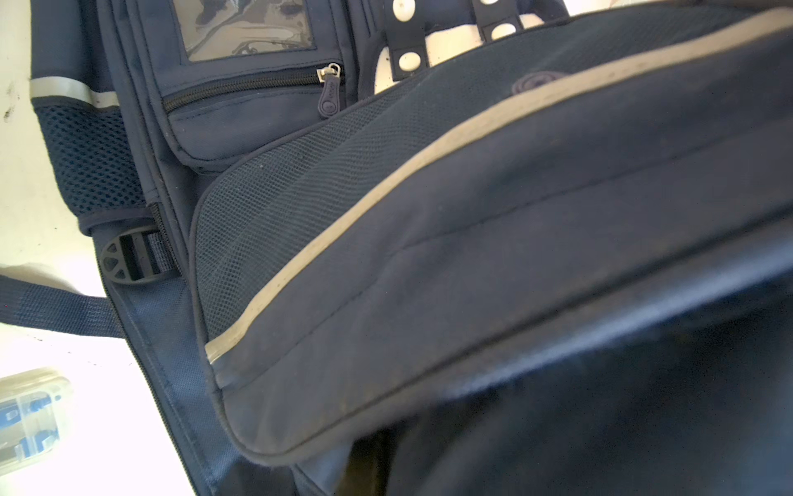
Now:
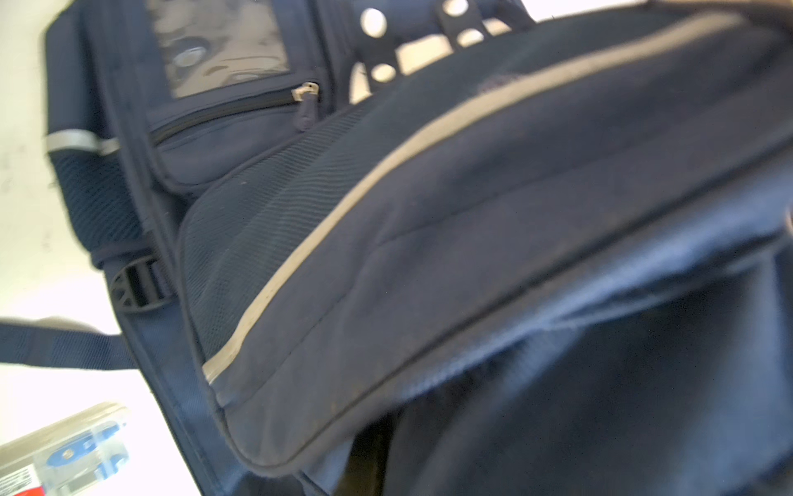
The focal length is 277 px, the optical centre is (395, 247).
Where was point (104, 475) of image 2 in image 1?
[26, 453]
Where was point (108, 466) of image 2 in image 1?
[32, 442]
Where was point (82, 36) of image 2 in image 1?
out of view
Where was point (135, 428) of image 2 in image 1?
[72, 403]
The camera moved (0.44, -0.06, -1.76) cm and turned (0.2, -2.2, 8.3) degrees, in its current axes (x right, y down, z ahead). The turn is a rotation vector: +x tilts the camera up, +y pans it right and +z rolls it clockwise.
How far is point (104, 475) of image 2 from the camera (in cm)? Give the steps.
In image 1: (26, 453)
Lens distortion: small, but non-square pixels can throw off triangulation
Depth ≈ 20.1 cm
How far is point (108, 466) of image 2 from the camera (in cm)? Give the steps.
In image 1: (32, 442)
Lens distortion: small, but non-square pixels can throw off triangulation
Depth ≈ 20.2 cm
